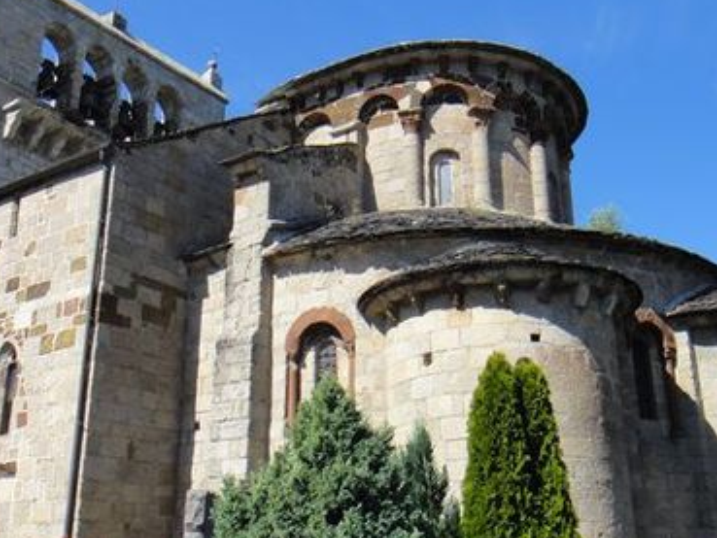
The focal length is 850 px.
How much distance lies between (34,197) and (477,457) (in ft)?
37.1

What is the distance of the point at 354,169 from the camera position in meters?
17.5

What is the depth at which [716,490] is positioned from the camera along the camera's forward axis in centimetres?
1262

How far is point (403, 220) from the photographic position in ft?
45.7

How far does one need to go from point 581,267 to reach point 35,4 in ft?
58.9

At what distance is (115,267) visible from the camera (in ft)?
48.1

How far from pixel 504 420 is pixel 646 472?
16.4 ft

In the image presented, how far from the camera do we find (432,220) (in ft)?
45.2

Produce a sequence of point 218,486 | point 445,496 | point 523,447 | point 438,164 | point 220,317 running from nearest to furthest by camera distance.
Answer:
point 523,447 → point 445,496 → point 218,486 → point 220,317 → point 438,164

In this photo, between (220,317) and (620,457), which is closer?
(620,457)

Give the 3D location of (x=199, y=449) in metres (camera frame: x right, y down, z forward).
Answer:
(-2.73, 3.10, 14.49)

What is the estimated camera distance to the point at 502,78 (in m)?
18.5

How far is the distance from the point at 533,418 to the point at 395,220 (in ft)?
20.1

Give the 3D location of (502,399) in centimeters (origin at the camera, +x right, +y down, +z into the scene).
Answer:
(146, 132, 853)

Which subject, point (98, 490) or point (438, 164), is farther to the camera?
point (438, 164)

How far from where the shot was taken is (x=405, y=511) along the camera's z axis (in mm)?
8148

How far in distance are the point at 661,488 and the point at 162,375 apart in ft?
27.8

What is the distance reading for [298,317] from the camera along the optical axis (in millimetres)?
13635

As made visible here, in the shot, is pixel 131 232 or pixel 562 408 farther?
pixel 131 232

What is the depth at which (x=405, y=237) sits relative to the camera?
1331 cm

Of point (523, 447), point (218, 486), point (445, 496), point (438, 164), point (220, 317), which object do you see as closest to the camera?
point (523, 447)

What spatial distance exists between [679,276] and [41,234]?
1143cm

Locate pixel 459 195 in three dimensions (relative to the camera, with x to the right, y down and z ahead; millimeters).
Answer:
(2124, -1548, 17774)
